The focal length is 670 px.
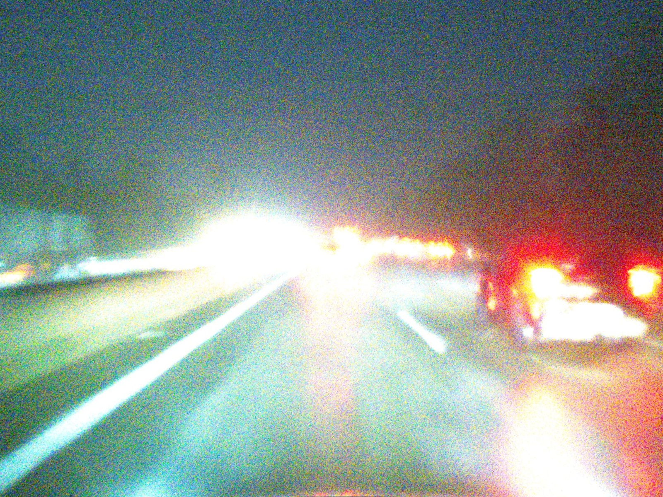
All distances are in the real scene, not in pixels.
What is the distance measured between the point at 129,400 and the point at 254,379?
1.65m

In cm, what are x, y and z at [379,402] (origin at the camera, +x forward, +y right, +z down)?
(684, 49, 150)

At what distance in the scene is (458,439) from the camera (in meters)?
5.55

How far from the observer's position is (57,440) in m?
5.40

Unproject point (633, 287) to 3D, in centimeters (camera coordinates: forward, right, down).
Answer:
(802, 365, 44)

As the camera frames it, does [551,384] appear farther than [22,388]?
Yes

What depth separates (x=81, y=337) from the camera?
9.45m

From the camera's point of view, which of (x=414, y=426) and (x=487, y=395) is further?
(x=487, y=395)

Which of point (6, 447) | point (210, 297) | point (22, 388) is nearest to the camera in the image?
point (6, 447)

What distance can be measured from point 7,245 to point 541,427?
3274 centimetres

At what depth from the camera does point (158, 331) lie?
39.5ft

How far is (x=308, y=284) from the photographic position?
28.8 metres

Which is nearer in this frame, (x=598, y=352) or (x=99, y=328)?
(x=598, y=352)

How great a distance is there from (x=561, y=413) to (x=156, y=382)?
4428 mm

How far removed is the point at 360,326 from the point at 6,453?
9.19 metres

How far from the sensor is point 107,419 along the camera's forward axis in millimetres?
6114

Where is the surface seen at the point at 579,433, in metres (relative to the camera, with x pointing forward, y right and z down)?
(5.67, 2.11, 1.50)

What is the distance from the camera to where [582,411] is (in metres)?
6.64

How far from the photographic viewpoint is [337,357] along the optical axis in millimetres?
9559

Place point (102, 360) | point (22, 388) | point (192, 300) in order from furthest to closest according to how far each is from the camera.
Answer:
1. point (192, 300)
2. point (102, 360)
3. point (22, 388)

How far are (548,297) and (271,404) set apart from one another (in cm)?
374

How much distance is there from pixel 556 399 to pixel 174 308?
32.0 feet

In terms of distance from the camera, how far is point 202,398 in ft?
22.6
